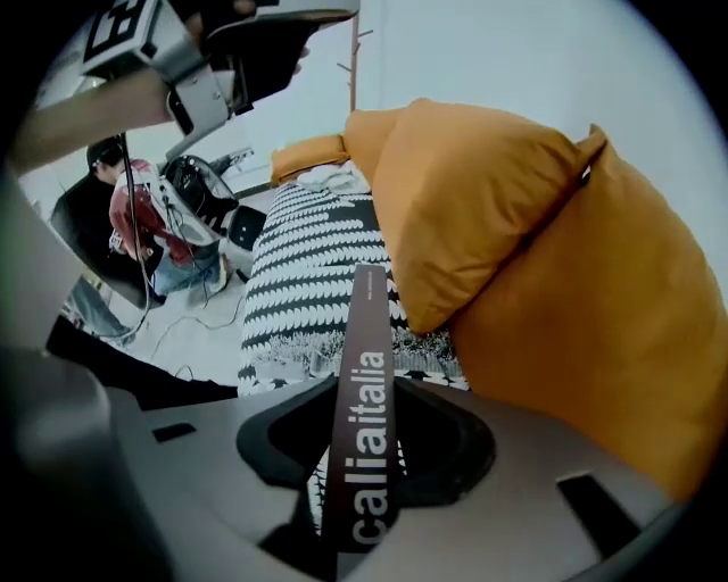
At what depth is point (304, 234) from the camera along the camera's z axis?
47.7 cm

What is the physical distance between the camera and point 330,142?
63.2 centimetres

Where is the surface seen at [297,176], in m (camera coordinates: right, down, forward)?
(-0.316, -0.520, 0.666)

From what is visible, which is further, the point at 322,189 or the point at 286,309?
the point at 322,189

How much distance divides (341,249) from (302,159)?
22.40 inches

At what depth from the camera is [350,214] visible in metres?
0.52

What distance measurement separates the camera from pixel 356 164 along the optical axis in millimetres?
616

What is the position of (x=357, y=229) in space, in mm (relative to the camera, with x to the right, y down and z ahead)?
(-26, -178, 476)

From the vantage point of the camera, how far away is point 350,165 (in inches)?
24.84

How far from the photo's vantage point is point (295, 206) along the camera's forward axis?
1.879ft

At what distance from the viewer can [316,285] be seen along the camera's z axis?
36.8 cm

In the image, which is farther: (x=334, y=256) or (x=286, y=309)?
(x=334, y=256)

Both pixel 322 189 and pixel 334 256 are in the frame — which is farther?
pixel 322 189

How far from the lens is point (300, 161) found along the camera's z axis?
0.64m

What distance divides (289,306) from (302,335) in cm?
7.4

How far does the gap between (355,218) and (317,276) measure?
236 millimetres

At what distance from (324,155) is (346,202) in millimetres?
326

